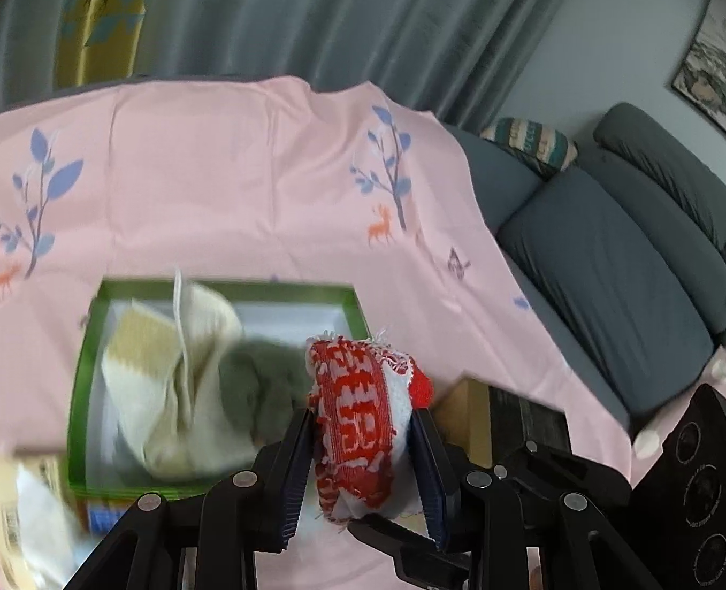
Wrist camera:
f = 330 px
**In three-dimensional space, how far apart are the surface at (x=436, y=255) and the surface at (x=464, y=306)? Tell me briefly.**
I'd say 0.103 meters.

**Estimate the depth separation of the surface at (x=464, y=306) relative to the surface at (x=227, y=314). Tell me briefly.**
It's 0.260 meters farther away.

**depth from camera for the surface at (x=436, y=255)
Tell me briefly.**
Around 0.571 meters.

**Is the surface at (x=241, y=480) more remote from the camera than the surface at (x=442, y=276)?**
No

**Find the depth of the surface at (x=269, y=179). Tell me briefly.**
I'd estimate 0.467 meters.

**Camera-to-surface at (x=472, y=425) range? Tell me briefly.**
I'd say 0.259 meters.

